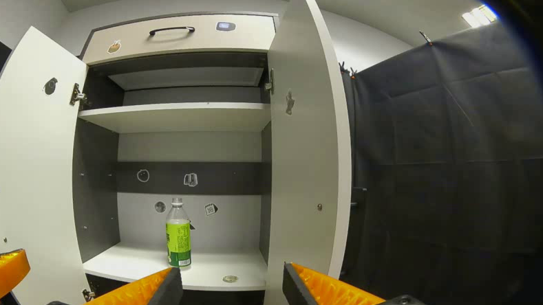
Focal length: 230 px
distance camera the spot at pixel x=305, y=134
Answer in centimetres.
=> 28.3
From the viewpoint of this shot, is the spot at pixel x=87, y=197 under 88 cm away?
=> Yes.
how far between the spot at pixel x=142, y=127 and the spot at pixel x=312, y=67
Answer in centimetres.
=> 55.7
